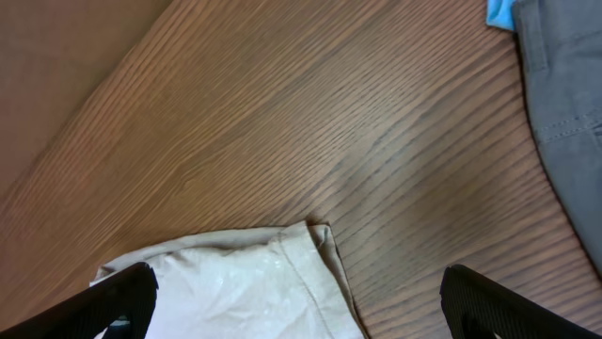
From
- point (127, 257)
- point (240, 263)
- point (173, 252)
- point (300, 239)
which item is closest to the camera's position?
point (300, 239)

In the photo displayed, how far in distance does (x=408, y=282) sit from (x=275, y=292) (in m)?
0.126

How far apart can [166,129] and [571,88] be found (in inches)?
14.33

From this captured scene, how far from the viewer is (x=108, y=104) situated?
369 millimetres

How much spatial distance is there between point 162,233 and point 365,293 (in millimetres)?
232

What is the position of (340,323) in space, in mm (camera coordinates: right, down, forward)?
(39, 143, 281)

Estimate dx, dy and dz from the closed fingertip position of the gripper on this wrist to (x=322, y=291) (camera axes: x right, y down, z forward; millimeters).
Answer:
(22, 80, 190)

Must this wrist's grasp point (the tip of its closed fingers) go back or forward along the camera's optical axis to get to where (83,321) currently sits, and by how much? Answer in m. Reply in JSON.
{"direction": "back", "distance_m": 0.031}

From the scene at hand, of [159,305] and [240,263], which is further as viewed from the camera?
[159,305]

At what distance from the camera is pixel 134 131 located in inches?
14.05

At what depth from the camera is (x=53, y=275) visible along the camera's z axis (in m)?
0.412

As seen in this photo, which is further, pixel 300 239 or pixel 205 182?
pixel 205 182

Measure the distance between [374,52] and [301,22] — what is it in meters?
0.076

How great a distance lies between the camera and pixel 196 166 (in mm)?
330

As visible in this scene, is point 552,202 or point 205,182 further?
point 205,182

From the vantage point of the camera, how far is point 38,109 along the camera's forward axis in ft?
1.161

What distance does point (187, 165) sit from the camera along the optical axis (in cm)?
33.3

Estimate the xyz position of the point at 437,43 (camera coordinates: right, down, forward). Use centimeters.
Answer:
(11.4, -10.2, 24.9)

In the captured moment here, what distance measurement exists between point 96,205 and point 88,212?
1.6 centimetres

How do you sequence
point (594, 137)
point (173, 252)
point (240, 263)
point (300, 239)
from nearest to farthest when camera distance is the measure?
point (594, 137) < point (300, 239) < point (240, 263) < point (173, 252)

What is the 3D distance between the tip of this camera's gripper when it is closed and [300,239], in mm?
197

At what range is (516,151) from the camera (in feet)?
0.763

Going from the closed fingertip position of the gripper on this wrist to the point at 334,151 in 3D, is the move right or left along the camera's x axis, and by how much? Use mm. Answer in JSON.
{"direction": "right", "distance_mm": 33}

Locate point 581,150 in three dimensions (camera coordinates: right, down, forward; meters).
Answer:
(0.199, -0.013, 0.212)

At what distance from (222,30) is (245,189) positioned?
0.166 metres

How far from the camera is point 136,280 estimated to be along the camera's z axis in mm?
85

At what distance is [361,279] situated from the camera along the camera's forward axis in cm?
27.5
